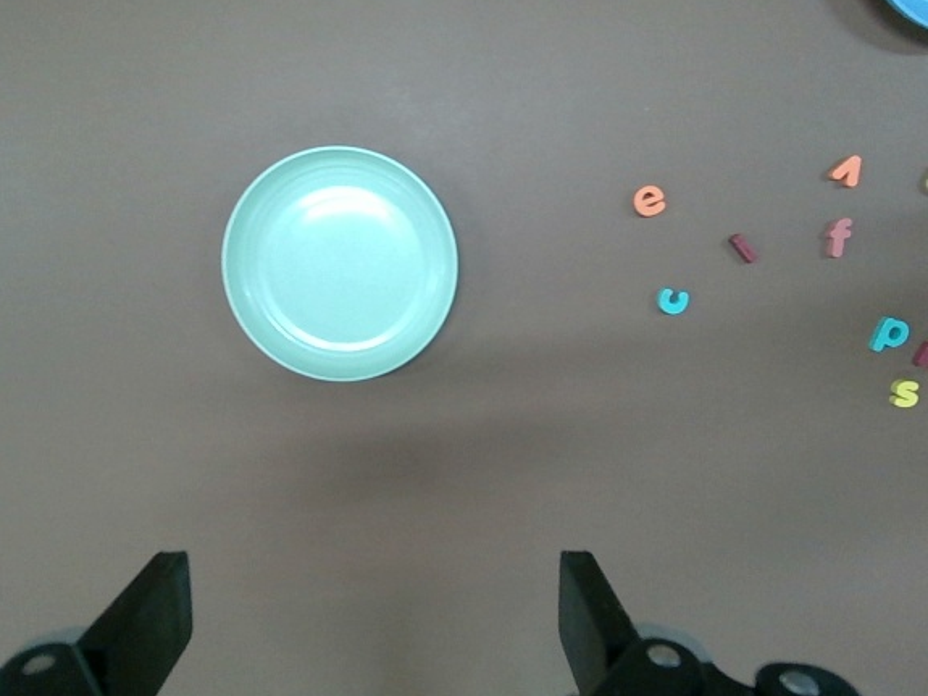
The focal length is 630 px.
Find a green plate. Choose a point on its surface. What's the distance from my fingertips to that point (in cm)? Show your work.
Where the fingertips would meet: pixel (377, 565), depth ≈ 16.4 cm
Green plate: pixel (338, 249), depth ≈ 54.1 cm
Forward = object depth − fingertip depth = 54.1 − 16.4 = 37.7 cm
Right of the fingertips ≈ -5.7 cm
Down from the fingertips ≈ -13.0 cm
Straight-line distance = √(forward² + right² + down²) = √(37.7² + (-5.7)² + (-13.0)²) = 40.3 cm
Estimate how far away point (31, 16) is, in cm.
51.9
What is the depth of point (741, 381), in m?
0.561
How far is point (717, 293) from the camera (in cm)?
54.9
